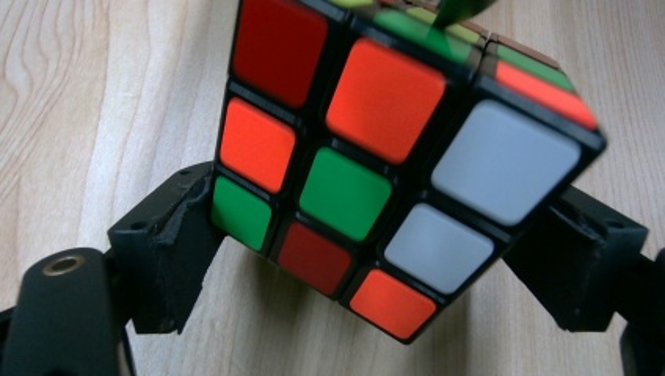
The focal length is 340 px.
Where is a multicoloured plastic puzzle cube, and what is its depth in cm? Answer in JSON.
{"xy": [410, 133], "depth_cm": 5.0}
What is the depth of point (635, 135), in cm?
13.1
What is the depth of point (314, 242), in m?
0.07
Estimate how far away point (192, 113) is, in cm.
12.8
